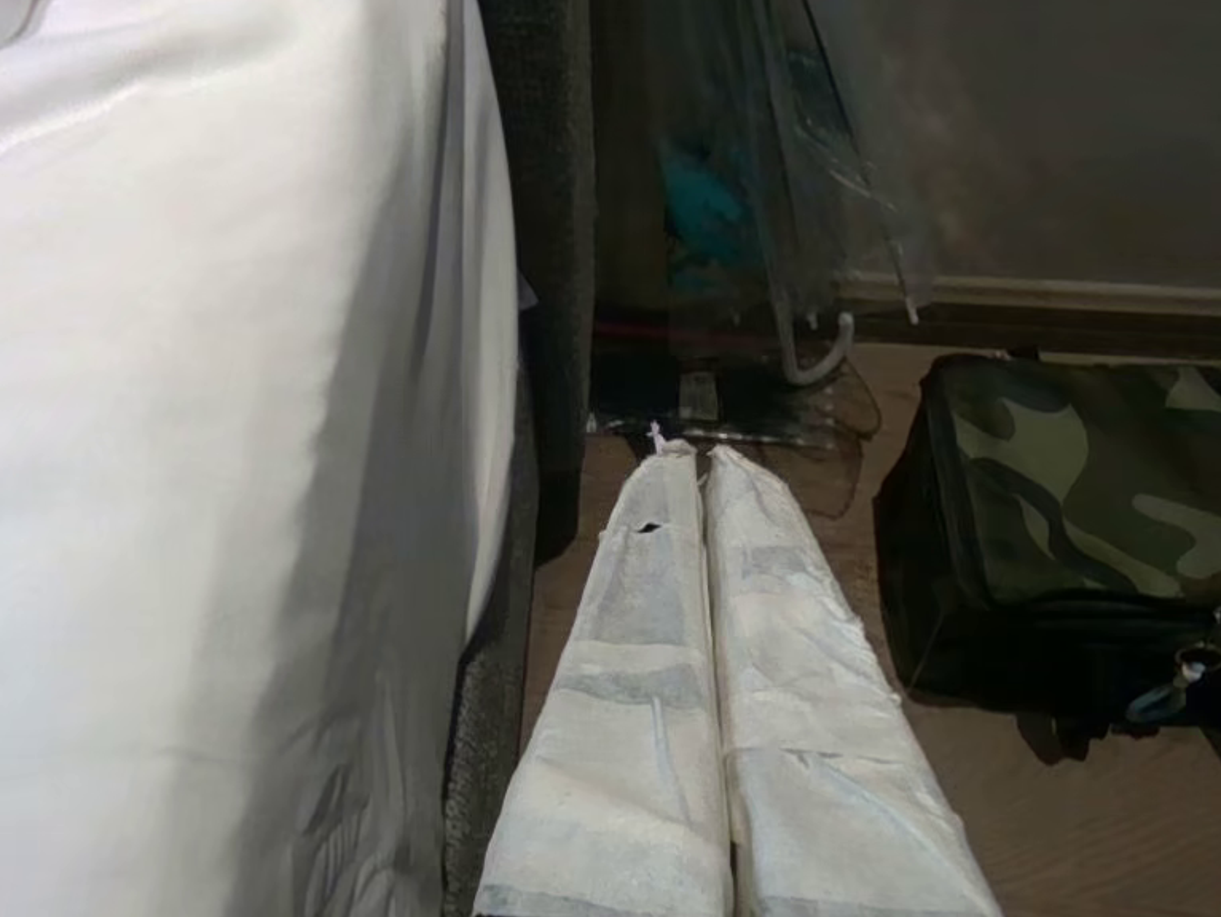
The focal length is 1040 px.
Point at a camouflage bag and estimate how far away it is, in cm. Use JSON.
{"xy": [1154, 535], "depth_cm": 68.1}
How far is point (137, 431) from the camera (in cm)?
23.0
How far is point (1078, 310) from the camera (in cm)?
92.1
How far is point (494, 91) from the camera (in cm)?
45.1
